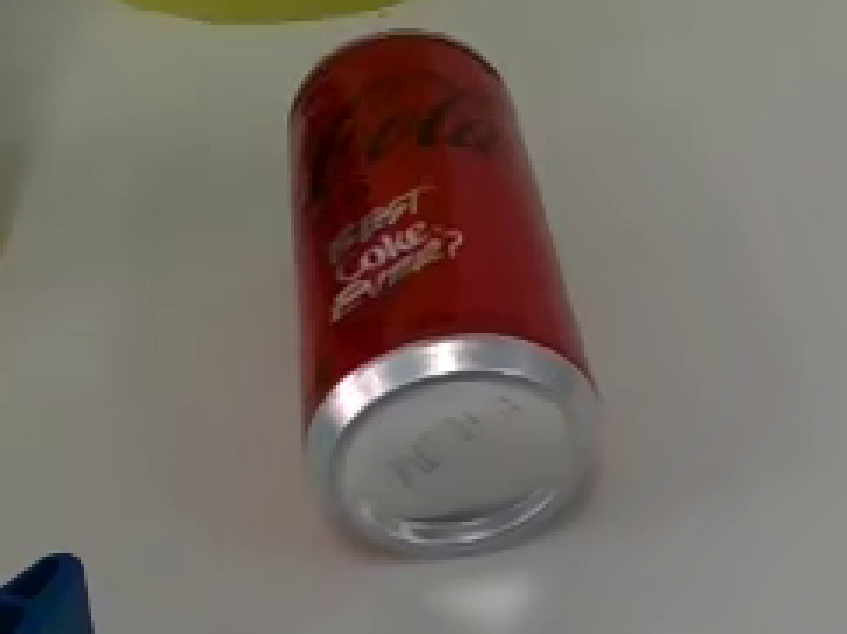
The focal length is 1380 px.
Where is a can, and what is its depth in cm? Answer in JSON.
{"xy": [442, 362], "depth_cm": 22.7}
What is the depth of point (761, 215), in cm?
33.6
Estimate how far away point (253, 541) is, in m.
0.261
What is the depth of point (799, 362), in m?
0.297
